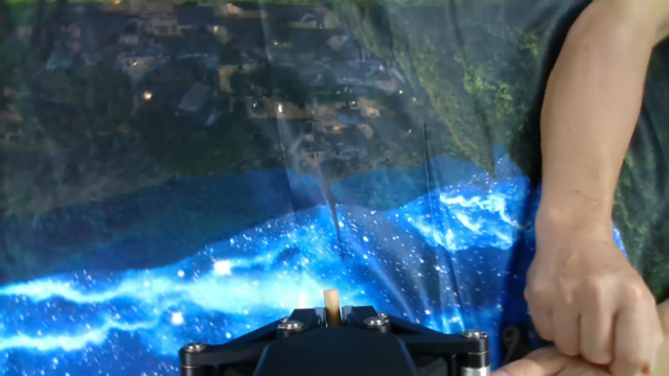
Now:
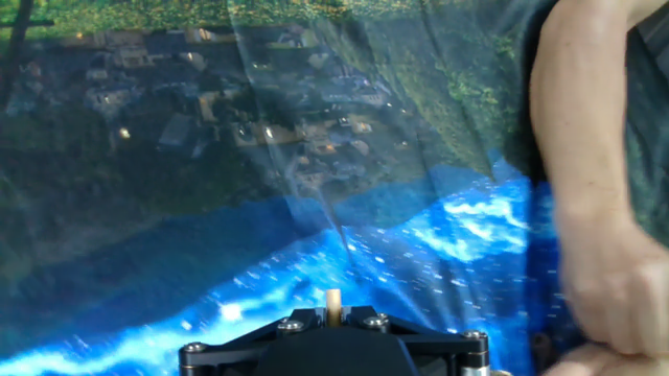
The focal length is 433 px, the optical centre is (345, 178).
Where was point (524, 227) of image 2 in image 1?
[515, 224]
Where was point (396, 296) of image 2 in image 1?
[376, 274]
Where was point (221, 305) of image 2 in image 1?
[214, 260]
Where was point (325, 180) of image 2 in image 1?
[327, 158]
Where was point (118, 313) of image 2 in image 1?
[125, 255]
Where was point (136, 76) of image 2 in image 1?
[163, 44]
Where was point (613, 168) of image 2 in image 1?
[607, 180]
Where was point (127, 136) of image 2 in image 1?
[149, 99]
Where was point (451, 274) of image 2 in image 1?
[435, 260]
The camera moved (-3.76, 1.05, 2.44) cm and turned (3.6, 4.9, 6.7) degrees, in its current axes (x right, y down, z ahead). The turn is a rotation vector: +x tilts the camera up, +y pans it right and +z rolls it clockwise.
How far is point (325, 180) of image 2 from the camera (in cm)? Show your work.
Same point in image 1: (327, 158)
Lens distortion: small
Without the rotation = (327, 158) rotated by (-3.6, -4.9, -6.7) degrees = (289, 190)
Disparity in x = 289 - 325 = -36 px
Pixels from centre = 289 - 345 = -56 px
Depth = (focal length * move right - pixels from centre * move ahead) / disparity = (433 * (-3.76) - (-56) * 2.44) / (-36) = (-1628.08 - (-136.64)) / (-36) = -1491.44 / (-36) = 41.4 cm
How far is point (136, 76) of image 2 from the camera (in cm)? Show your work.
Same point in image 1: (163, 44)
Lens distortion: small
Without the rotation = (163, 44) rotated by (-3.6, -4.9, -6.7) degrees = (108, 93)
Disparity in x = 108 - 136 = -28 px
Pixels from centre = 108 - 345 = -237 px
Depth = (focal length * move right - pixels from centre * move ahead) / disparity = (433 * (-3.76) - (-237) * 2.44) / (-28) = (-1628.08 - (-578.28)) / (-28) = -1049.8 / (-28) = 37.5 cm
